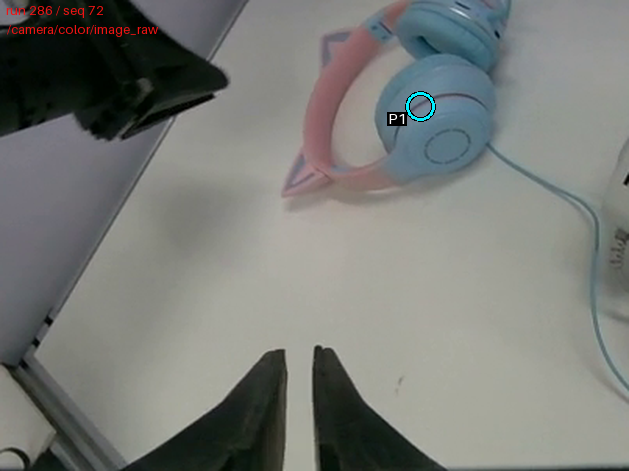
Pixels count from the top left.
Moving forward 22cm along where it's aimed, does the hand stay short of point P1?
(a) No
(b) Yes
b
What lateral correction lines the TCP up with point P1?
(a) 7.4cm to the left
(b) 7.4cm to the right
b
